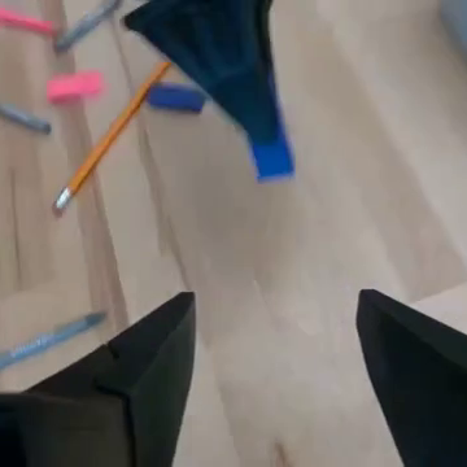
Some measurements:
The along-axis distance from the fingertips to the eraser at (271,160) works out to 0.10 m.
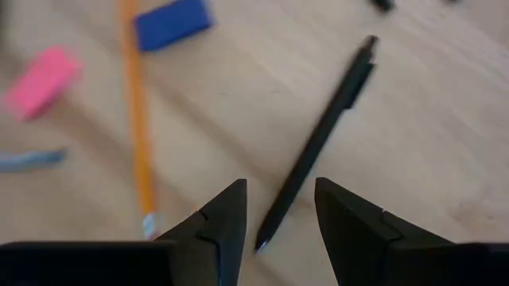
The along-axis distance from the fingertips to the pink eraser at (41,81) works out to 0.08 m.
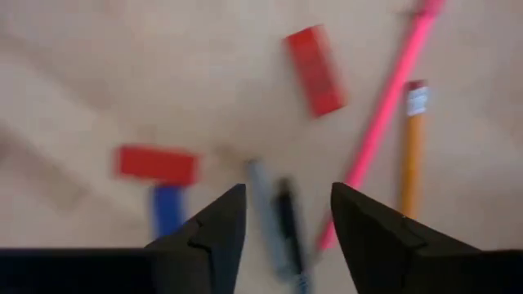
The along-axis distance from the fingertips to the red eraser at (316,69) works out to 0.07 m.
